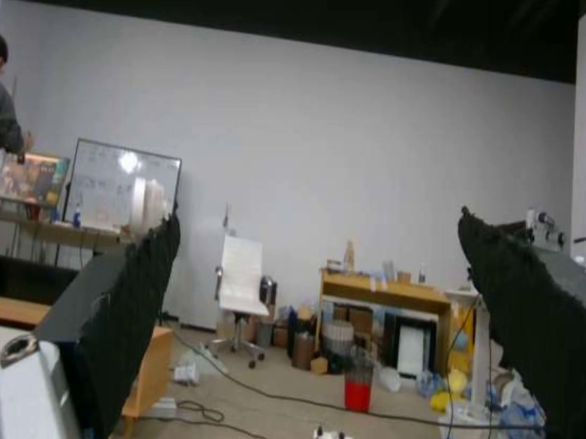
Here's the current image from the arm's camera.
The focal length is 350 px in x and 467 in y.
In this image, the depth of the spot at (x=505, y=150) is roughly 4.7 m.
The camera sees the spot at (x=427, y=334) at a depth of 3.4 m.
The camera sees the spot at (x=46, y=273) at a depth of 1.8 m.
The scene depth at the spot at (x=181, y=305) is 4.3 m.
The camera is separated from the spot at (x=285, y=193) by 4.6 m.
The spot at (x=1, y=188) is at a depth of 2.9 m.
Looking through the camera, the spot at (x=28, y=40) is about 4.9 m away.
